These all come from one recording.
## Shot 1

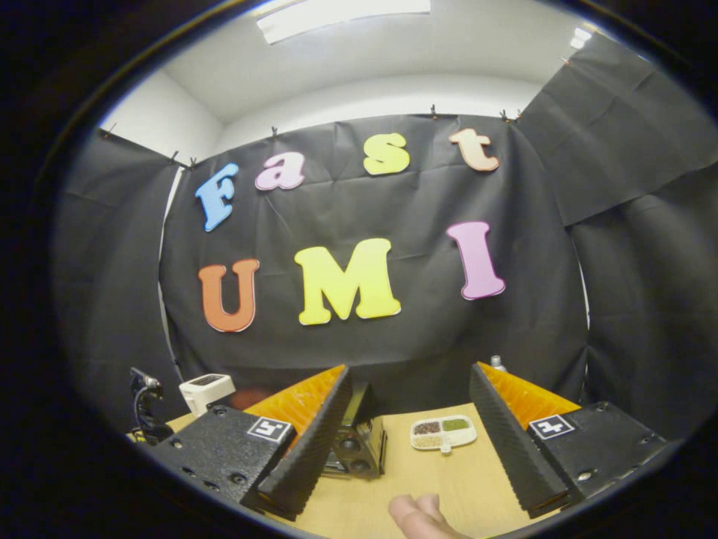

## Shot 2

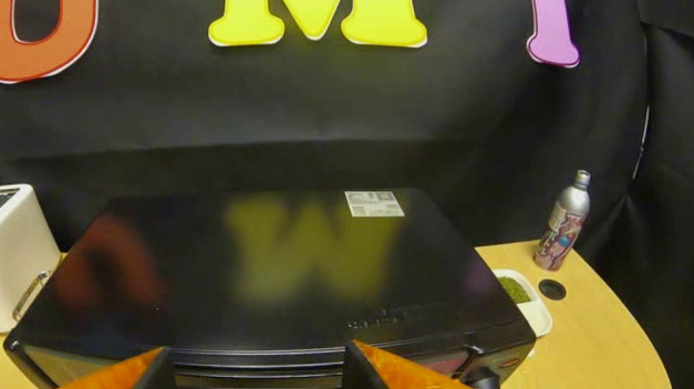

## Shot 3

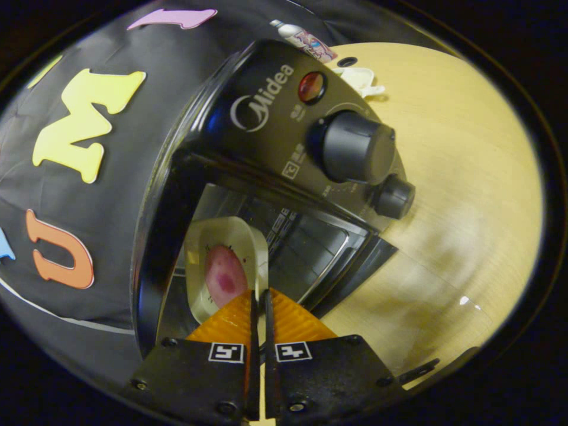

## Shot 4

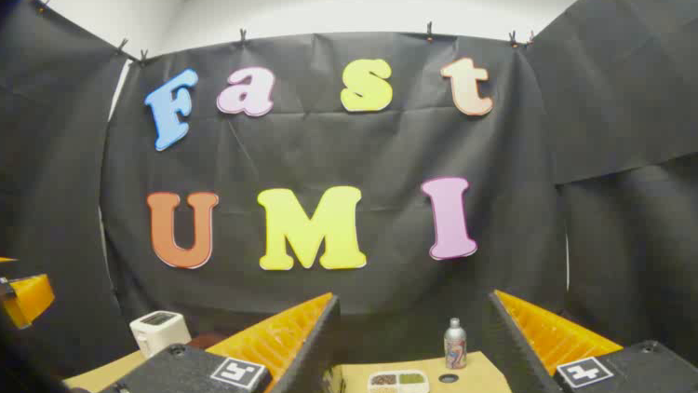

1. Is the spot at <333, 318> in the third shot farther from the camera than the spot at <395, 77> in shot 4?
no
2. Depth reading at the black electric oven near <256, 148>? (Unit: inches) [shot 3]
2.3
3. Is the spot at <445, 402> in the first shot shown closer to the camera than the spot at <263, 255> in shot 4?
yes
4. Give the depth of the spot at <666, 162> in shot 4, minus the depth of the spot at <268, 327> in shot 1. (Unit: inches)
-15.3
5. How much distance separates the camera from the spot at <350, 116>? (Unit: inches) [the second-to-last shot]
2.6
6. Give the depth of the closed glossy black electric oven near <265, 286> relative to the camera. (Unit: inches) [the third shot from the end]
7.3
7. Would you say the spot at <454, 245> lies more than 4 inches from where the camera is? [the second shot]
yes
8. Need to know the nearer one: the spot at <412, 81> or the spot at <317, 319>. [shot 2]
spot at <317, 319>
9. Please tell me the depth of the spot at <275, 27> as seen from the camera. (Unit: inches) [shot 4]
43.6
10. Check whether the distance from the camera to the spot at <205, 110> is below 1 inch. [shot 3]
no
